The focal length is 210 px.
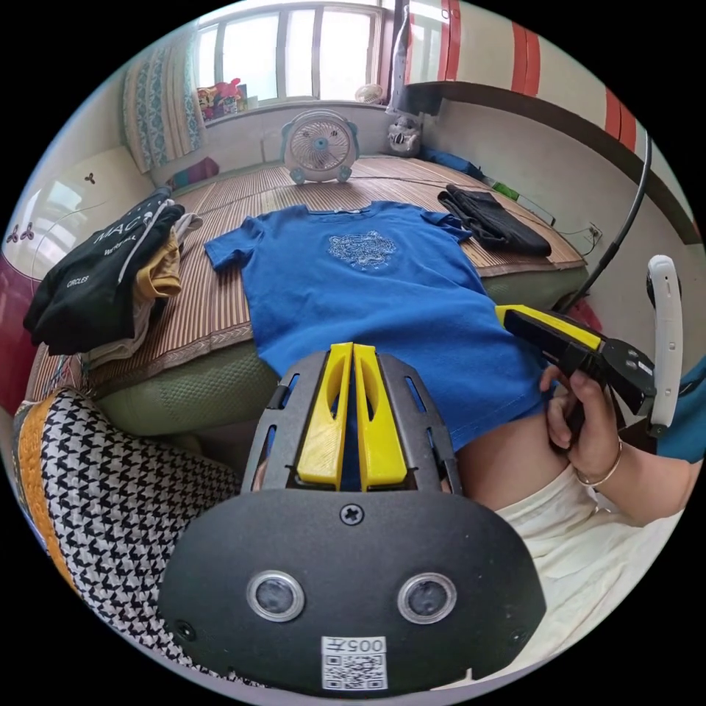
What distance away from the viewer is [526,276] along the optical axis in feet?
1.50

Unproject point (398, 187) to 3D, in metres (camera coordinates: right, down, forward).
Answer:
(0.185, -0.721, 0.699)

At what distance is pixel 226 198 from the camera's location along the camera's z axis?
671mm

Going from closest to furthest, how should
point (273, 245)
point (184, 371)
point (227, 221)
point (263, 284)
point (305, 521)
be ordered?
point (305, 521), point (184, 371), point (263, 284), point (273, 245), point (227, 221)

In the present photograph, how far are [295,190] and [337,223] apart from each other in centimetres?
39.4

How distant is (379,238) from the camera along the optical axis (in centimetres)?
45.0

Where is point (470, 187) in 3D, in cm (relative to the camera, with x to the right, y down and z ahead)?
(68.6, -101.0, 87.4)

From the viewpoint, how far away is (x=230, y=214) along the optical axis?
0.54 meters

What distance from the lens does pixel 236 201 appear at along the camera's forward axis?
617mm

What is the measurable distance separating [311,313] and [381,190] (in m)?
0.69

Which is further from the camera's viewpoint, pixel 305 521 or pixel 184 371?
pixel 184 371

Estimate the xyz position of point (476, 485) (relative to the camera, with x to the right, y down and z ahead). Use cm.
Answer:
(15.2, 16.2, 20.5)

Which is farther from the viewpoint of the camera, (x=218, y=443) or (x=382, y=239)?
(x=218, y=443)

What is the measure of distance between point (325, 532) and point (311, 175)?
3.362ft

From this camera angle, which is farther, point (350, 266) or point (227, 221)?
point (227, 221)

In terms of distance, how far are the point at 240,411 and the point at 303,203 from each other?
2.127ft

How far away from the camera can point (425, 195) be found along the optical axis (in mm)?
656

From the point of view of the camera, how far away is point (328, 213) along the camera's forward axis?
508 mm

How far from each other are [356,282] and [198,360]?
1.007 feet

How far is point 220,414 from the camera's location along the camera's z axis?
31.2 cm

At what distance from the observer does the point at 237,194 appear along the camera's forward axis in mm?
679

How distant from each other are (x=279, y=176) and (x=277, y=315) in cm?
104.8

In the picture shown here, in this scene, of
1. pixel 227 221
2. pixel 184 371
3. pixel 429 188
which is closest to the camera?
pixel 184 371
